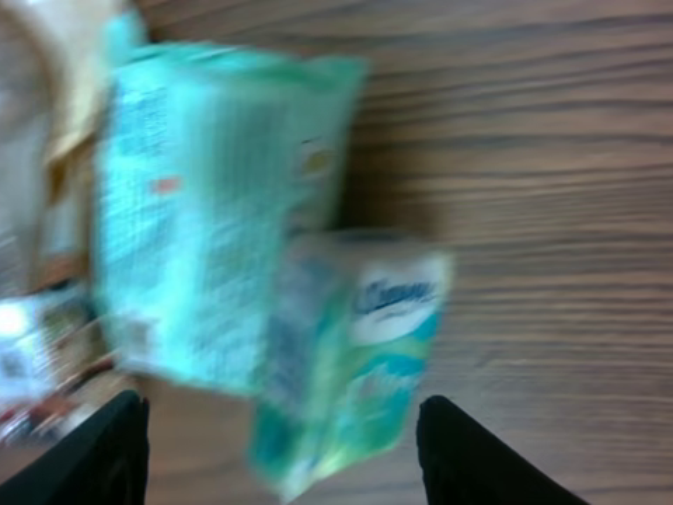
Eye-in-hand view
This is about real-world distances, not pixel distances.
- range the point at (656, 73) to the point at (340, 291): 0.109 meters
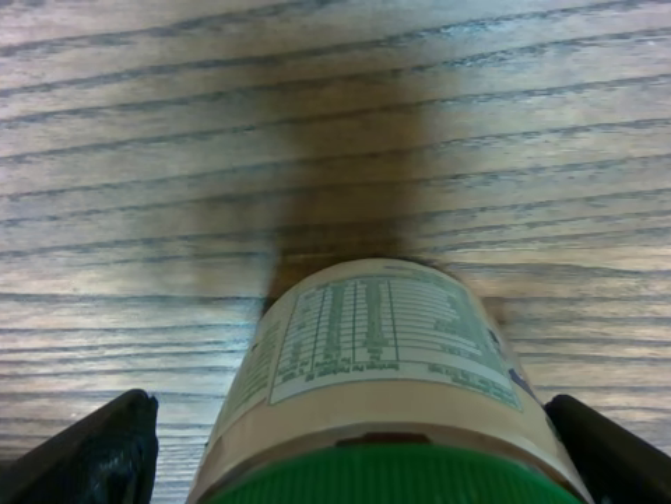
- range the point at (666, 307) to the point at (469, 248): 0.056 meters
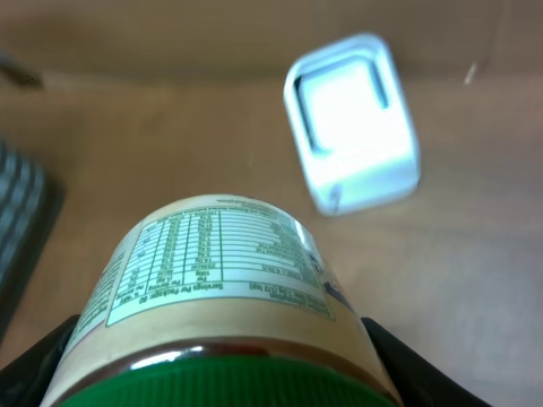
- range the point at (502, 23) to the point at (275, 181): 0.236 meters
